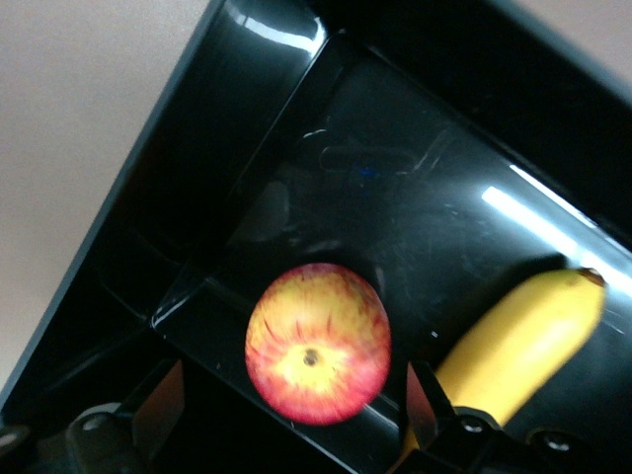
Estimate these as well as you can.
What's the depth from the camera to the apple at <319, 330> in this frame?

16.2 centimeters.

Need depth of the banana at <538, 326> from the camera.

18.1 centimeters.

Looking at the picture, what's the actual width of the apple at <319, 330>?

6.6 centimeters.

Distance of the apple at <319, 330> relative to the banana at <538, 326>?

10.7 centimeters.

